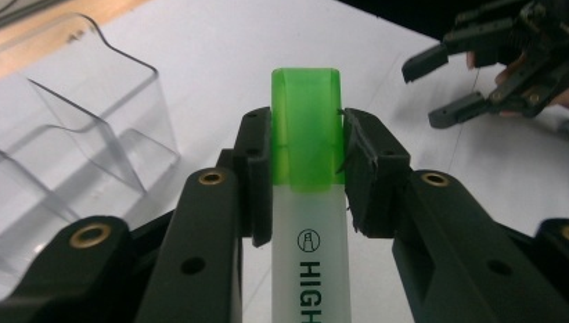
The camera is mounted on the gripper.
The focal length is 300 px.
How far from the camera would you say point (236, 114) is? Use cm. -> 28.1 cm
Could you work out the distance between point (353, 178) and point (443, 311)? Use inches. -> 1.6 in
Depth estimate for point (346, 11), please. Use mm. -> 416 mm
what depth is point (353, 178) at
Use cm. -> 8.7 cm
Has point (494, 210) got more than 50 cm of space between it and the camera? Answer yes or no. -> no
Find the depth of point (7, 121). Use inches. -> 9.1 in
